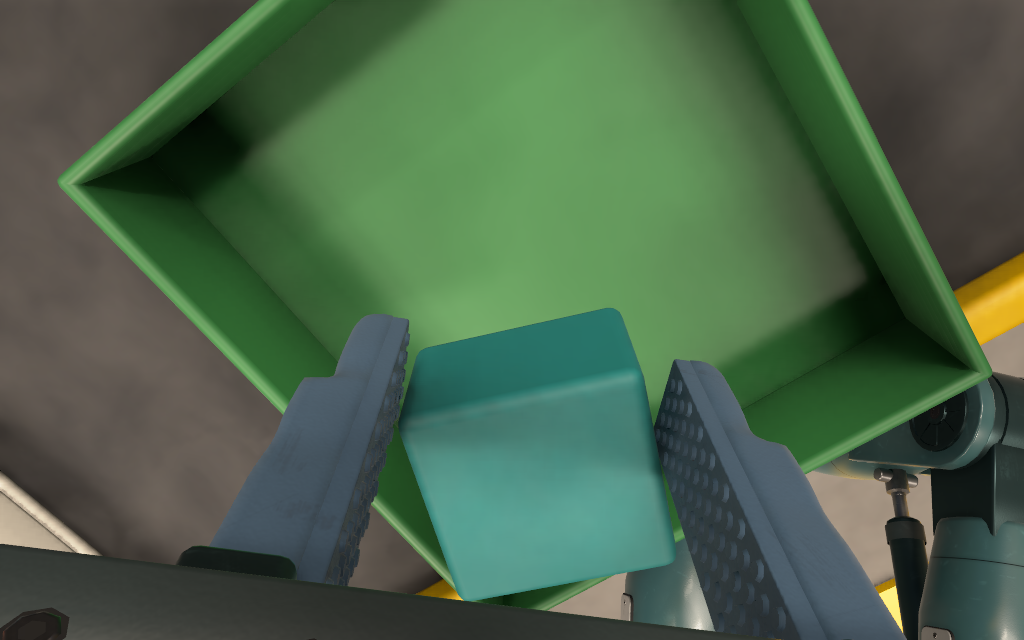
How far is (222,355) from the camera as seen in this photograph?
0.270 m

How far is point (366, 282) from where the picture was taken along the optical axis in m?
0.252

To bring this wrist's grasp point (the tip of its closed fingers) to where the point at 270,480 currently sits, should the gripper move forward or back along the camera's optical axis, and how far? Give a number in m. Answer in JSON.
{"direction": "back", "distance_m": 0.060}

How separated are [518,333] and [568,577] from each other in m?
0.055

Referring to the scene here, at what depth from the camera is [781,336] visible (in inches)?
10.24

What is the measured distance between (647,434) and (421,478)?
0.153 feet

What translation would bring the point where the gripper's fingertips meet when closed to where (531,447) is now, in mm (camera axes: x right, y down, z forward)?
(-1, 13, -12)

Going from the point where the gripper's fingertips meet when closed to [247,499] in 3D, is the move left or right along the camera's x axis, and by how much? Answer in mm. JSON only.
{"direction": "left", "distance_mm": 38}

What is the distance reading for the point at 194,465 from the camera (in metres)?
0.290

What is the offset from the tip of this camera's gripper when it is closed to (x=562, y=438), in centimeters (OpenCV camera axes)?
(0.5, 1.1, -1.3)

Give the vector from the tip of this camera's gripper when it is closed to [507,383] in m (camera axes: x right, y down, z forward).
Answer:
(-0.006, 0.000, -0.011)

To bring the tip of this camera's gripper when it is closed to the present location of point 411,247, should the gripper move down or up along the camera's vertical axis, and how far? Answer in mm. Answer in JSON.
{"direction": "up", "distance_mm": 38}

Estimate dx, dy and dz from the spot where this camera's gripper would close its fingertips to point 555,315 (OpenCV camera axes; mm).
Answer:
(11, -14, 105)

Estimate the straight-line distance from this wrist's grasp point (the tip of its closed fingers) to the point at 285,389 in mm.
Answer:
106

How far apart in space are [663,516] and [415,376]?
0.199ft

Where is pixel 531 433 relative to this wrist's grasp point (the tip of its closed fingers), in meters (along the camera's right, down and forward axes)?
(-0.001, 0.010, -0.014)

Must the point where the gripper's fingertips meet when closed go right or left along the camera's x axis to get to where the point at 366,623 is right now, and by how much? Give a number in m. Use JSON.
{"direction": "left", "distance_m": 0.017}

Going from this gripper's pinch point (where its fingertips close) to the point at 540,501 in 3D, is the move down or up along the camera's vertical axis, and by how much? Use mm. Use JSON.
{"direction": "down", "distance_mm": 25}

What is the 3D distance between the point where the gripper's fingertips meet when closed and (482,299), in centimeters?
10.6

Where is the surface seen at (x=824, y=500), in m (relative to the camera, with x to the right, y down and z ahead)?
(0.542, 0.313, 1.216)
